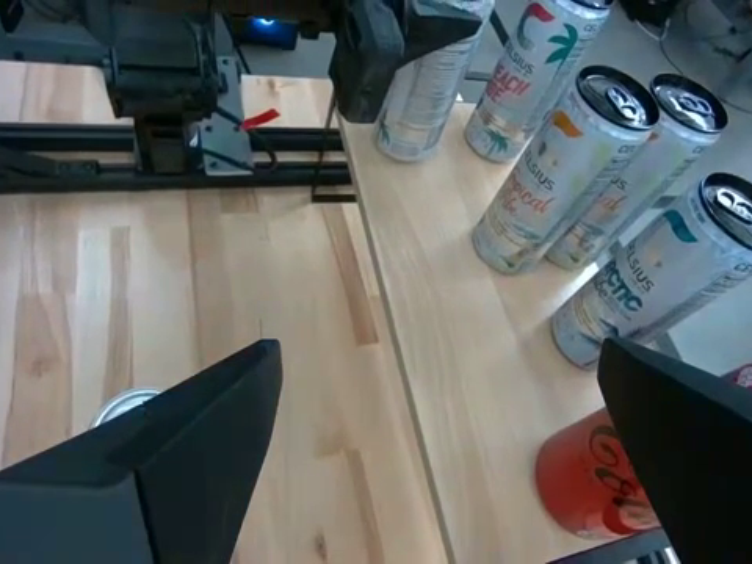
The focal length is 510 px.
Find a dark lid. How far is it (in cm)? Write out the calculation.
Location: (611, 91)
Opposite edges: (583, 71), (654, 124)
Size in pixels = sqrt((654 - 583)^2 + (124 - 71)^2) = 89 px
Real size ≈ 5.1 cm
Depth = focal length * real size / size in pixels = 510 * 5.1 / 89 = 29.2 cm
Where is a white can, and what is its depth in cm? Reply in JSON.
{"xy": [558, 25], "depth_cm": 35.7}
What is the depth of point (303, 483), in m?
0.416
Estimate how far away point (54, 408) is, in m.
0.394
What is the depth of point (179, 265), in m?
0.487
